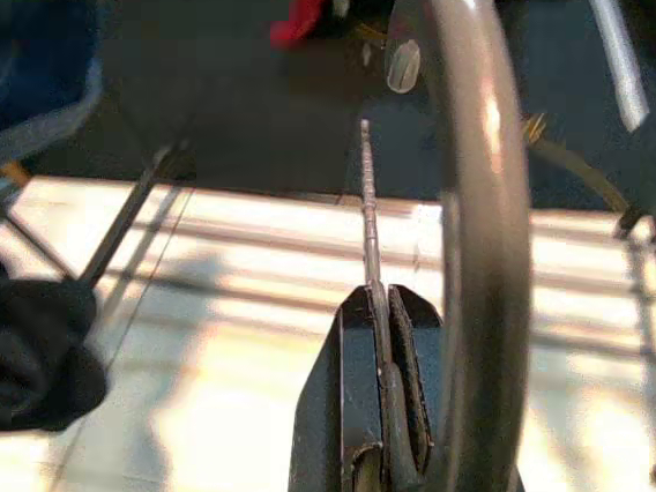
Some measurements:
Question: Find the depth of point (412, 404). Answer in inches. Leave out the unit.
Answer: 2.6

Question: More than 19 in between the camera and point (636, 430)? (yes/no)
Answer: yes

Question: Could you estimate how far point (193, 198) is from the camera in inches? Leave out the unit.
Answer: 43.4

